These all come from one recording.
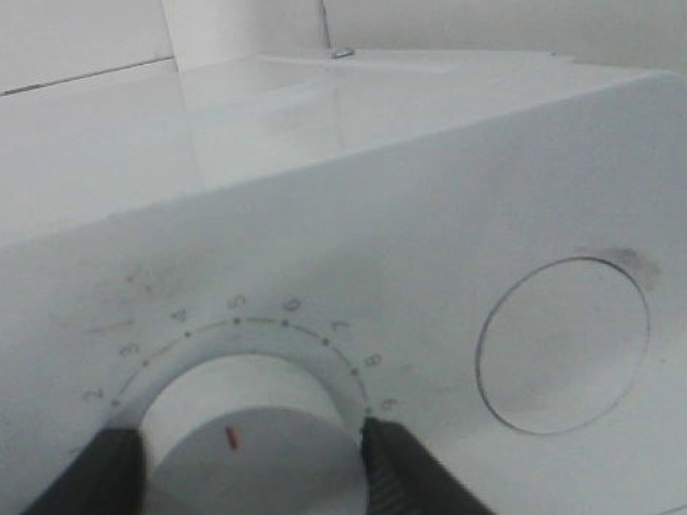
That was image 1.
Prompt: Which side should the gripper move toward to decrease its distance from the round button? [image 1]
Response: Right

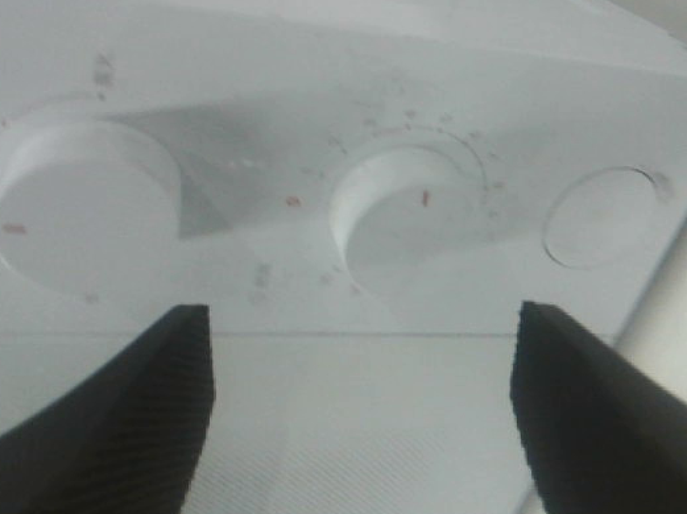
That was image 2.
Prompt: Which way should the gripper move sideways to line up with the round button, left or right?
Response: Left

